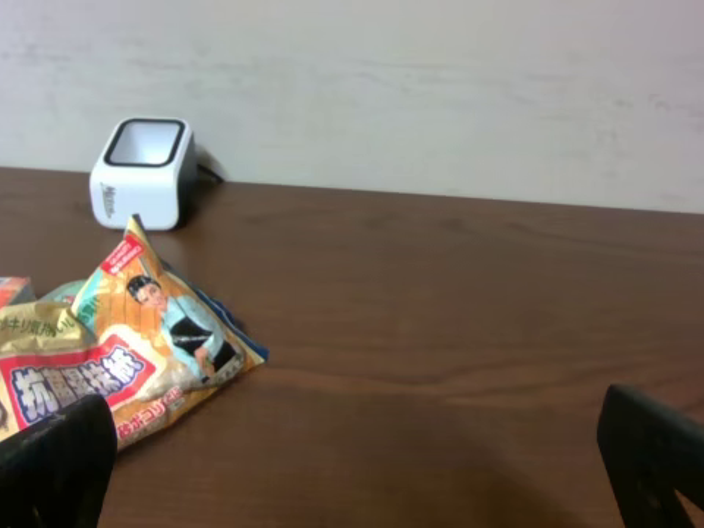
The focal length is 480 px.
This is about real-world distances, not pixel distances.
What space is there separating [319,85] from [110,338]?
1.229 ft

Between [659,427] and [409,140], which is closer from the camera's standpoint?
[659,427]

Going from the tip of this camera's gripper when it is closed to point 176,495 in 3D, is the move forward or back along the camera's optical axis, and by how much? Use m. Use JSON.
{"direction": "forward", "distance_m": 0.153}

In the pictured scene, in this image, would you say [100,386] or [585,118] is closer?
[100,386]

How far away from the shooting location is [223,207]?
1.780 feet

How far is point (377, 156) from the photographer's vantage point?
0.58 meters

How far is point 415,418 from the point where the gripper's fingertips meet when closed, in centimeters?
21.5

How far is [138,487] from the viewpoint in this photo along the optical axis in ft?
0.82

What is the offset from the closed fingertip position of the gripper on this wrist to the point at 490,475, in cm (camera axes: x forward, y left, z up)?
(17.0, -7.8, -8.4)

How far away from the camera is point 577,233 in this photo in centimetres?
52.4

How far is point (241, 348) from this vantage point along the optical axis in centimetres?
31.6

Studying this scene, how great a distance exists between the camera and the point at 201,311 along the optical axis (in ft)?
0.98

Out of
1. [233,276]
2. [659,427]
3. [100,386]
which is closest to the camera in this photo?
[659,427]

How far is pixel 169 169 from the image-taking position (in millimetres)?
467

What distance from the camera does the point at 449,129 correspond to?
556 mm

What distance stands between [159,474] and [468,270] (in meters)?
0.31

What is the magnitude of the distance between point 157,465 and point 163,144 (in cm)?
34.6

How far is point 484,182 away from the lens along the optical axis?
1.920 feet

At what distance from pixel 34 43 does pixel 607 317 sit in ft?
2.18

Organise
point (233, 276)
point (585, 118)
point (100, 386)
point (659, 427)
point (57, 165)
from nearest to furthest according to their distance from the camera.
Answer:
point (659, 427) → point (100, 386) → point (233, 276) → point (585, 118) → point (57, 165)

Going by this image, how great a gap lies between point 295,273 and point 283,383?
13.5 centimetres

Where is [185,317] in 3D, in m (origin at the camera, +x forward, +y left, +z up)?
(0.290, 0.102, -0.033)

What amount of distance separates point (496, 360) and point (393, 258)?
0.15m

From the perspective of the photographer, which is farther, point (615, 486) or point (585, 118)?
point (585, 118)

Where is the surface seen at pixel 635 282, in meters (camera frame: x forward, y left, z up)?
(0.446, -0.266, -0.017)

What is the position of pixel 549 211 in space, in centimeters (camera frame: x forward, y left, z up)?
(56.9, -23.6, 6.2)

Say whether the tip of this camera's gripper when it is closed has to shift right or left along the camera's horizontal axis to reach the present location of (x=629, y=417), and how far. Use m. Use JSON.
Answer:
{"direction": "right", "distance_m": 0.051}
